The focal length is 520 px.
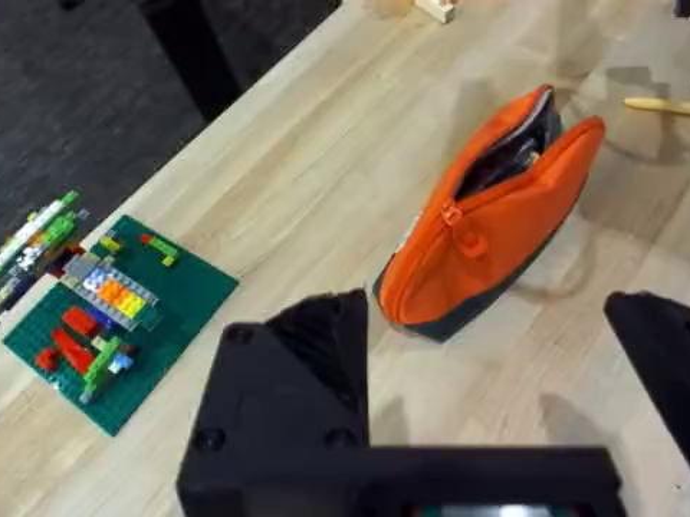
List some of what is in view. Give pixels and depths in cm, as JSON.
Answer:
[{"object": "bag", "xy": [489, 208], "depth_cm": 36.2}]

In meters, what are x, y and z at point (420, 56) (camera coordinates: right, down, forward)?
(0.086, -0.228, 0.591)

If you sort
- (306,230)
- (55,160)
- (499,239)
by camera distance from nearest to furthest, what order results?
1. (499,239)
2. (306,230)
3. (55,160)

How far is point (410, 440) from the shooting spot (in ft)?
1.265

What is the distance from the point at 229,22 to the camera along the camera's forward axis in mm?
2204

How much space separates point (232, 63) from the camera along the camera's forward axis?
2.052 meters

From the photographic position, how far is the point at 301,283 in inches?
18.54

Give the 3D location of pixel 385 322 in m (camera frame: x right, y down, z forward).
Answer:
(0.035, 0.054, 0.436)

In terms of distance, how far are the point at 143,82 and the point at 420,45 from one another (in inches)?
71.61

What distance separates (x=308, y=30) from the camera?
208.1cm

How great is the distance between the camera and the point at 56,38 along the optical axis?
94.34 inches

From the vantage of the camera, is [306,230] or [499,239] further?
[306,230]

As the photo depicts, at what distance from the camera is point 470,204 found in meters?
0.360

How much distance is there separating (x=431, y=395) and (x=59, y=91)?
7.550 feet

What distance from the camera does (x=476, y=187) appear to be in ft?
1.279

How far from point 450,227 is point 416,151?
0.183 m

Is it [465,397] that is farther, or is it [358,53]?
[358,53]

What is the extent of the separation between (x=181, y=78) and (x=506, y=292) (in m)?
1.374
